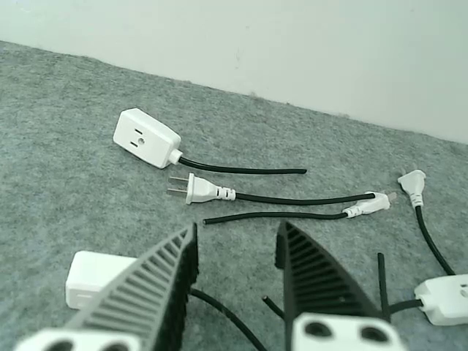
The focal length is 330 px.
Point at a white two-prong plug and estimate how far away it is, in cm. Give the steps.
Pixel: (200, 190)
Endpoints: (200, 177), (202, 202)
Apparent span = sqrt((202 - 200)^2 + (202 - 177)^2) = 25 px
Physical span ≈ 1.9 cm
Depth = focal length * physical span / apparent span = 330 * 1.9 / 25 = 25.1 cm
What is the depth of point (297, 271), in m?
0.100
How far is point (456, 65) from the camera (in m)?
0.388
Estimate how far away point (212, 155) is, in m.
0.305
